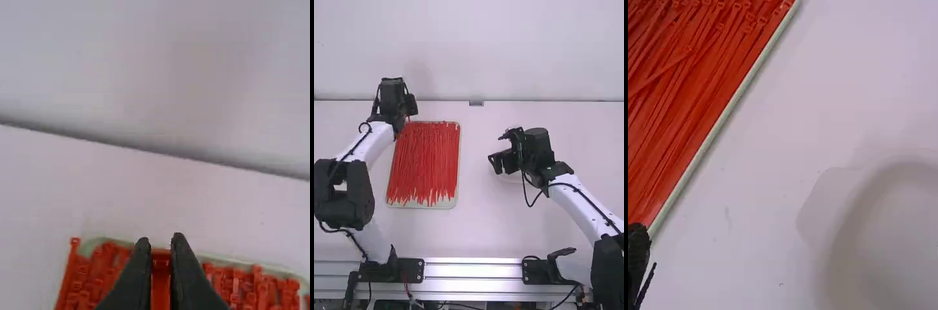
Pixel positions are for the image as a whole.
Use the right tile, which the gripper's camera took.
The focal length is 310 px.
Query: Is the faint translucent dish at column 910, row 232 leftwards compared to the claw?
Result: Nope.
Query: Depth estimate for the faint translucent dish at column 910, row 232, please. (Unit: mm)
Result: Roughly 234 mm.
